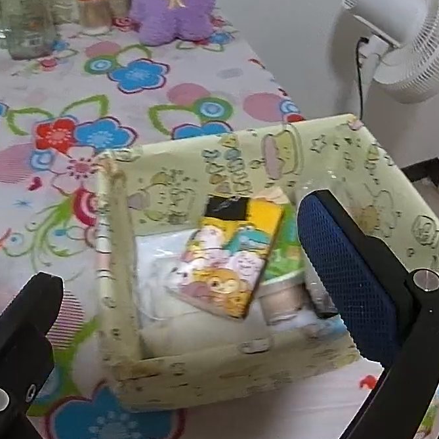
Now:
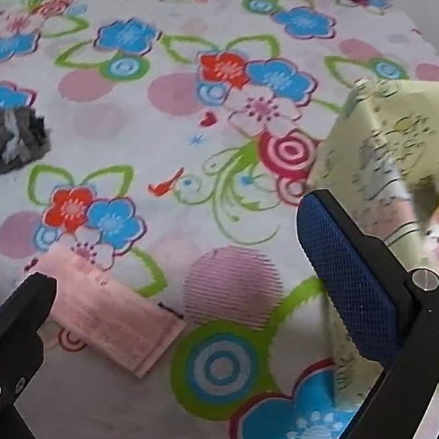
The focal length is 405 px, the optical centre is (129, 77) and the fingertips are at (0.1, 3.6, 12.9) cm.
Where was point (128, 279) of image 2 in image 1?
out of view
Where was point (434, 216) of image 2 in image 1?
[183, 254]
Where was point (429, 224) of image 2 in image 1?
[176, 262]
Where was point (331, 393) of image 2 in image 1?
[120, 398]
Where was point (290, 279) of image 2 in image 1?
[90, 309]
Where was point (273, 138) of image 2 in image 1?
[86, 193]
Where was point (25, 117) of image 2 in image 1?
out of view
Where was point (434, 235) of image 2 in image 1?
[180, 272]
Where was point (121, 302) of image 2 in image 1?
out of view
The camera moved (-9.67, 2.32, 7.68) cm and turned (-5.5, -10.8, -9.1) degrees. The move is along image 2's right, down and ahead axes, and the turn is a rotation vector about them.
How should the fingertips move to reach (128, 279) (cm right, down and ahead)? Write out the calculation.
In image 1: out of view, so can't triangulate
Depth by eye ≈ 21.4 cm
Right of the camera ≈ -0.1 cm
Down from the camera ≈ 11.7 cm
Offset = (right, down, depth) - fingertips = (-0.1, 11.7, 21.4) - (0.1, 3.6, 12.9) = (-0.2, 8.1, 8.5) cm
Would closing now pinch that exact spot? no
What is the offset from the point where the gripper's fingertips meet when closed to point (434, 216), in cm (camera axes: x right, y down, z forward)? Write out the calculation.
In image 1: (183, 254)
Lens distortion: too large to triangulate
Depth by eye ≈ 15.5 cm
Right of the camera ≈ 15.6 cm
Down from the camera ≈ 7.1 cm
Offset = (right, down, depth) - fingertips = (15.6, 7.1, 15.5) - (0.1, 3.6, 12.9) = (15.5, 3.5, 2.6) cm
Would closing now pinch that exact spot? no
